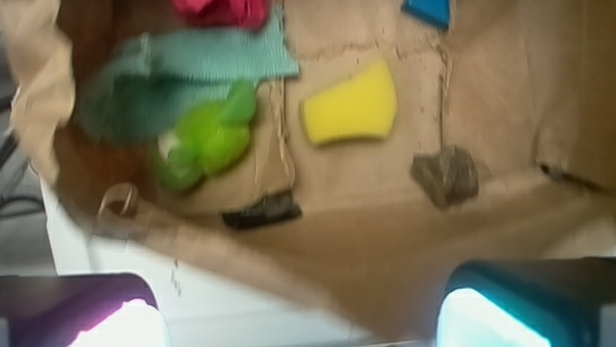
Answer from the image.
If the image were flipped top to bottom before planning, on which side, right or left, would the rock at pixel <446, 176> appear?
right

If a person has spotted the rock at pixel <446, 176>, is looking leftward in the picture the right advice for finding the yellow sponge at pixel <350, 104>?
yes

Once the picture is rotated 180 degrees, which would have the smaller top-origin y pixel value, the yellow sponge at pixel <350, 104> or the rock at pixel <446, 176>?
the rock

